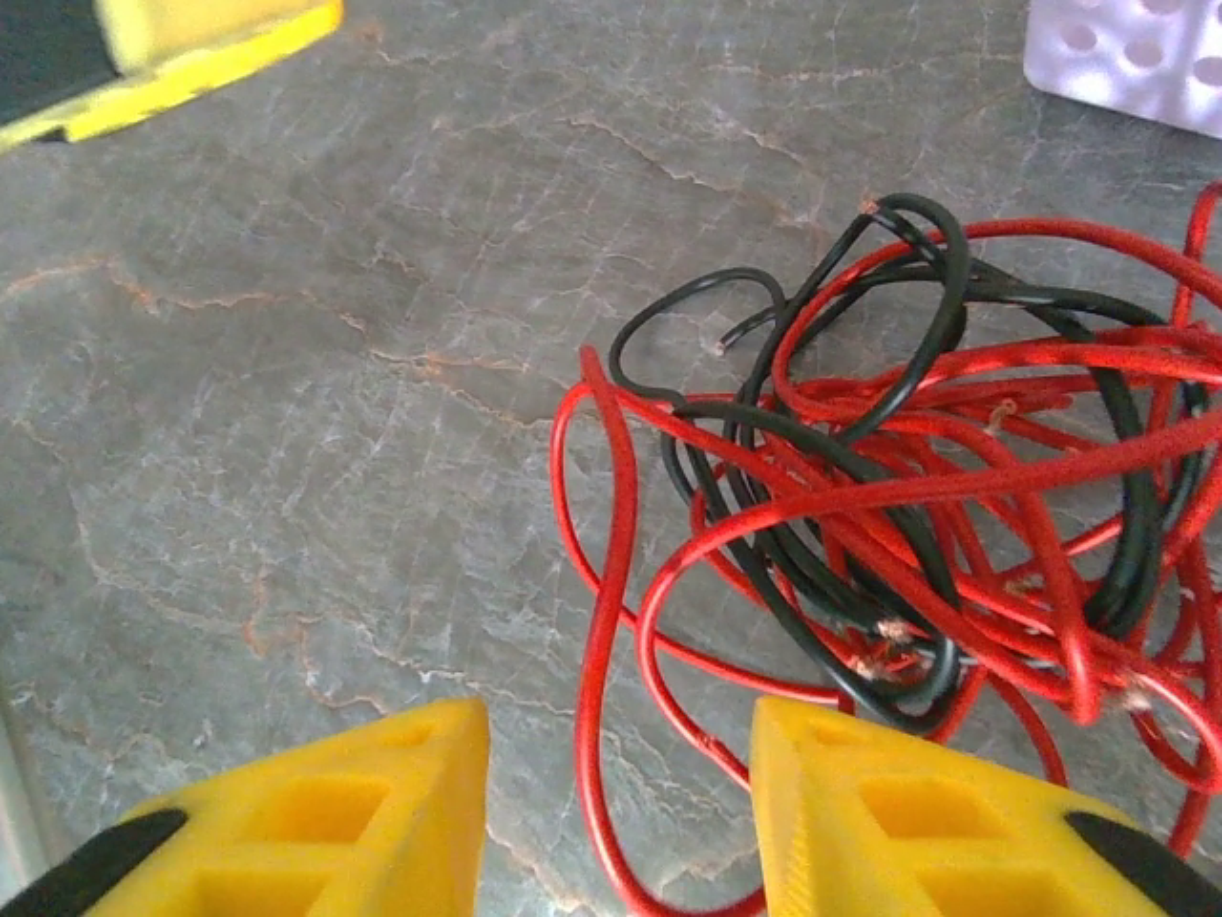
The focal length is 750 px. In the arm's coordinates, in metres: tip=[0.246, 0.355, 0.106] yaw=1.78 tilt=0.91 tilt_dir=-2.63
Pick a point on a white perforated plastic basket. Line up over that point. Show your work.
White perforated plastic basket: at (1142, 58)
Where the gripper would land: (760, 748)
Error right in the image ≈ 0.104 m
Error up in the image ≈ 0.146 m
Image right, in the arm's axes = (cos(yaw), sin(yaw)) = (cos(1.78), sin(1.78)) = (-0.208, 0.978)
Image up, in the arm's axes = (-sin(yaw), cos(yaw)) = (-0.978, -0.208)
Move = error right · image right + error up · image up = 0.104 · (-0.208, 0.978) + 0.146 · (-0.978, -0.208) = (-0.164, 0.071) m
Goal = tip + move = (0.246, 0.355) + (-0.164, 0.071) = (0.082, 0.426) m
Distance to move = √((-0.164)² + 0.071²) = 0.179 m
Lined up before moving (within 0.02 m)? 0.179 ≥ 0.02, so no
